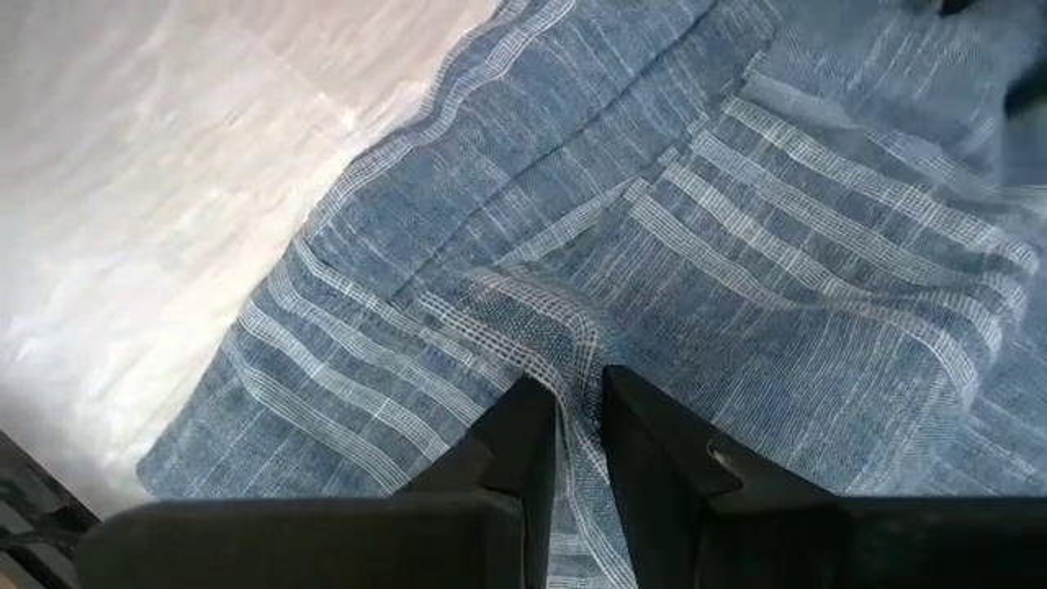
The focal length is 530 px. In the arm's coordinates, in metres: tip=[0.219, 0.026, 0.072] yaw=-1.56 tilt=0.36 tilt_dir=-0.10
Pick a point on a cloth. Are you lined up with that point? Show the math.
Cloth: at (699, 190)
Where the gripper would land: (548, 356)
Offset right in the image: about 0.044 m
Offset up in the image: about 0.054 m
Image right, in the arm's axes = (cos(yaw), sin(yaw)) = (cos(-1.56), sin(-1.56)) = (0.011, -1.000)
Image up, in the arm's axes = (-sin(yaw), cos(yaw)) = (1.000, 0.011)
Move = offset right * image right + offset up * image up = 0.044 * (0.011, -1.000) + 0.054 * (1.000, 0.011) = (0.054, -0.043) m
Goal = tip + move = (0.219, 0.026) + (0.054, -0.043) = (0.273, -0.017) m
Distance to move = sqrt(0.054^2 + (-0.043)^2) = 0.069 m
Lined up (within 0.02 m)? 0.069 >= 0.02, so no
